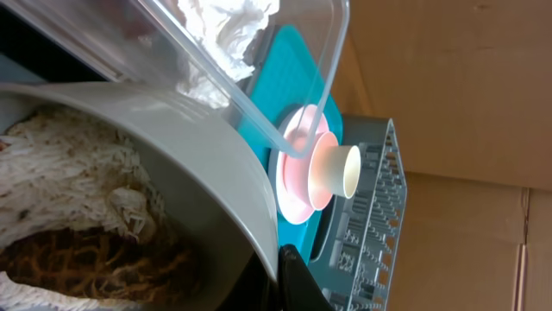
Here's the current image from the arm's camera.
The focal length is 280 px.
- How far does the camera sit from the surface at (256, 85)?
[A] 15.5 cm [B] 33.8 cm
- B
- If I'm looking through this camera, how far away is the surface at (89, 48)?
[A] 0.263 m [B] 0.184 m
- B
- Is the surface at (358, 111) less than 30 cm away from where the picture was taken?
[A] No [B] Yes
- A
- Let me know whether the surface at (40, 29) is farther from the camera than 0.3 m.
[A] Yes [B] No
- B
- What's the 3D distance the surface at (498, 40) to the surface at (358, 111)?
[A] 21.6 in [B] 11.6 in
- B
